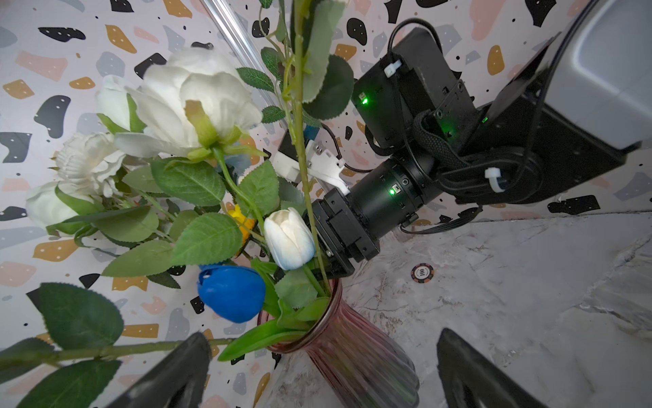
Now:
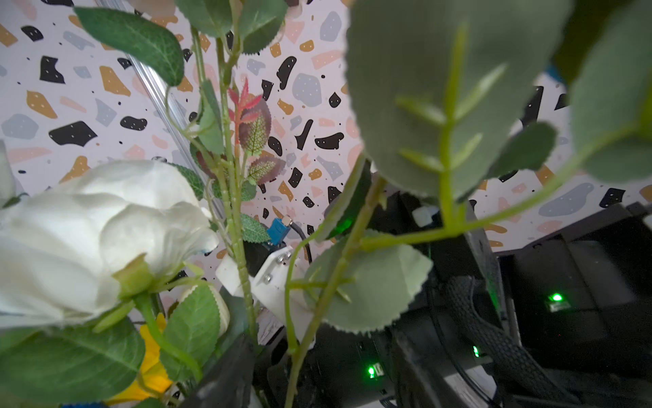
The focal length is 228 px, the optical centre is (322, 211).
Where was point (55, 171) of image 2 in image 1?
hidden
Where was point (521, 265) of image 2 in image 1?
moved
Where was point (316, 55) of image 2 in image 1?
out of view
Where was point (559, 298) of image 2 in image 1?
moved
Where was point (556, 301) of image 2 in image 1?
moved
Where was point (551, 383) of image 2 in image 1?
moved
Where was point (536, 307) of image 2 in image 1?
moved
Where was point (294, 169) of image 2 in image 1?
hidden
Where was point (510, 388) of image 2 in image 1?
moved
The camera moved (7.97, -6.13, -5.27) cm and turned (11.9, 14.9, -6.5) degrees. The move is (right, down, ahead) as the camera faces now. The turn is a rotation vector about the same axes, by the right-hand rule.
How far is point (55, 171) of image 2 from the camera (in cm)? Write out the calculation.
Same point in image 1: hidden, so can't triangulate
Depth by eye ≈ 37.8 cm
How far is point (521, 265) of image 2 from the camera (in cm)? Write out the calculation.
Same point in image 1: it moved, so can't triangulate
Depth by eye ≈ 13.0 cm
